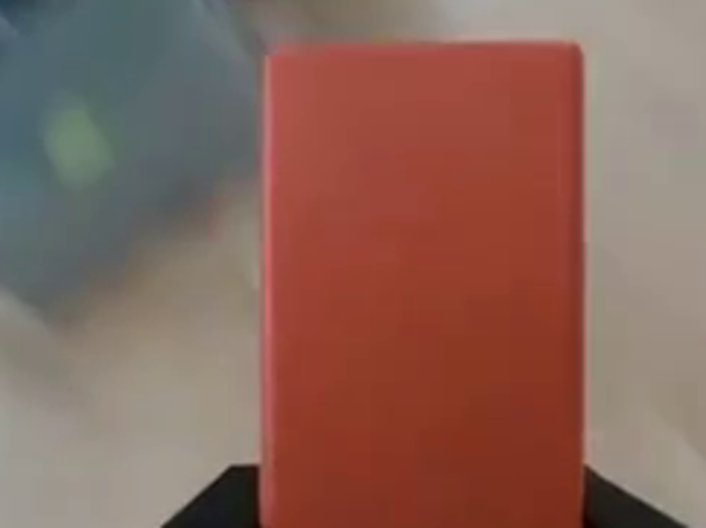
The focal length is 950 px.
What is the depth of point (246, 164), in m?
0.455
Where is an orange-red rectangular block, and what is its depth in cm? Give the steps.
Location: (424, 132)
Edge pixels: (264, 374), (582, 374)
Size in the image = 582 − 264 = 318 px
True size ≈ 2.9 cm
Distance from the camera = focal length × true size ÷ size in the image = 950 × 2.9 ÷ 318 = 8.7 cm
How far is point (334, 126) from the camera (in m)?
0.087
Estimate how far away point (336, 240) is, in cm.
8.6
